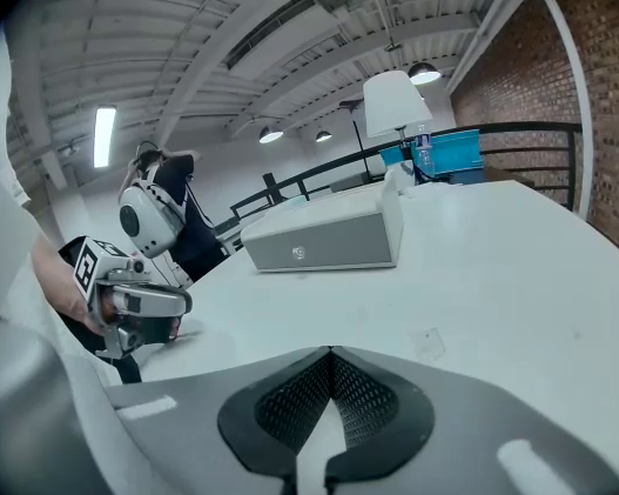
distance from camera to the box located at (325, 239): 8.3 inches
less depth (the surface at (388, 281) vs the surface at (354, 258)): The surface at (388, 281)
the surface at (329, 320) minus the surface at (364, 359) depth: 3.0 inches
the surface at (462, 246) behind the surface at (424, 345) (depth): 2.6 inches
